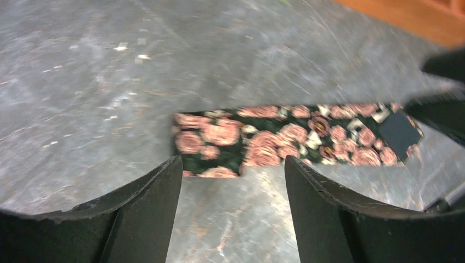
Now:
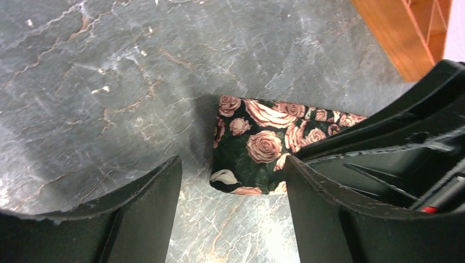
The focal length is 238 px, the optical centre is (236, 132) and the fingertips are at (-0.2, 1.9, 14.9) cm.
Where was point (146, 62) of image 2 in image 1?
[135, 98]
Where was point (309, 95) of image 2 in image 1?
[283, 95]
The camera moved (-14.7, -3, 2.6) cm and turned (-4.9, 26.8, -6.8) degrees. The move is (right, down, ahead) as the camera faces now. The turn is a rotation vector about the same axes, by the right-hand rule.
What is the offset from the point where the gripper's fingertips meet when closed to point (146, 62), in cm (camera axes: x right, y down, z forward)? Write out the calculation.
In image 1: (135, 98)
Lens distortion: small
With the camera's turn undone = (135, 98) rotated by (4.9, -26.8, 6.8) degrees = (-41, 32)
Shift in x = -41 - 146 = -187 px
Pixels from centre = -41 - 236 = -277 px
Depth = (focal length * move right - pixels from centre * move ahead) / shift = (238 * (-14.7) - (-277) * 2.6) / (-187) = (-3498.6 - (-720.2)) / (-187) = -2778.4 / (-187) = 14.9 cm
Right of the camera = (x - centre x) * depth / focal length = (146 - 236) * 14.9 / 238 = -5.6 cm
Down from the camera = (y - centre y) * depth / focal length = (62 - 132) * 14.9 / 238 = -4.4 cm
Offset = (right, down, depth) - fingertips = (-5.6, -4.4, 14.9) - (-0.2, 1.9, 14.9) = (-5.4, -6.3, 0.0) cm
Between the fingers? no
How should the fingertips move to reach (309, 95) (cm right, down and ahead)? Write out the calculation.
In image 1: (283, 95)
Lens distortion: small
With the camera's turn undone = (283, 95) rotated by (4.9, -26.8, 6.8) degrees = (175, 72)
Shift in x = 175 - 309 = -134 px
Pixels from centre = 175 - 236 = -61 px
Depth = (focal length * move right - pixels from centre * move ahead) / shift = (238 * (-14.7) - (-61) * 2.6) / (-134) = (-3498.6 - (-158.6)) / (-134) = -3340 / (-134) = 24.9 cm
Right of the camera = (x - centre x) * depth / focal length = (309 - 236) * 24.9 / 238 = 7.6 cm
Down from the camera = (y - centre y) * depth / focal length = (95 - 132) * 24.9 / 238 = -3.9 cm
Offset = (right, down, depth) - fingertips = (7.6, -3.9, 24.9) - (-0.2, 1.9, 14.9) = (7.8, -5.8, 10.0) cm
Between the fingers? no
